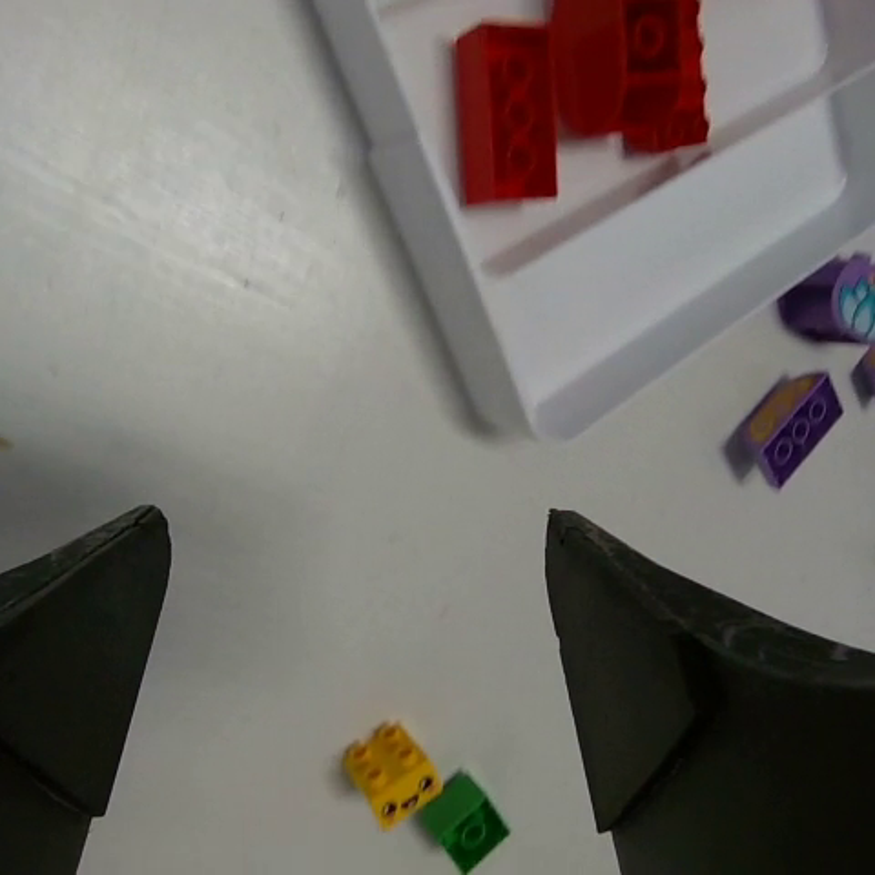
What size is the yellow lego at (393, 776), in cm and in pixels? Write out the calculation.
True size ≈ 3.4 cm
Edges: (370, 741), (415, 808)
Size in pixels = sqrt((415 - 370)^2 + (808 - 741)^2) = 81 px
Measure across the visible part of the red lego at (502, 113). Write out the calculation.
True size ≈ 3.9 cm
Edges: (457, 115), (555, 111)
Size in pixels = sqrt((555 - 457)^2 + (115 - 111)^2) = 98 px
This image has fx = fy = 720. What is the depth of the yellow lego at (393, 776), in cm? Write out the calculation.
Depth = focal length * true size / size in pixels = 720 * 3.4 / 81 = 30.2 cm
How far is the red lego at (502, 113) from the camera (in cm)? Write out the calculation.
Depth = focal length * true size / size in pixels = 720 * 3.9 / 98 = 28.7 cm
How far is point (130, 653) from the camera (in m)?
0.127
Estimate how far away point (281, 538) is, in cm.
29.3
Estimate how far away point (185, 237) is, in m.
0.254
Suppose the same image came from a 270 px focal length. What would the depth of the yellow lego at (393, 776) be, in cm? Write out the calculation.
Depth = focal length * true size / size in pixels = 270 * 3.4 / 81 = 11.3 cm
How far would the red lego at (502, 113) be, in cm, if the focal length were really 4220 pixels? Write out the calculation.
Depth = focal length * true size / size in pixels = 4220 * 3.9 / 98 = 167.9 cm
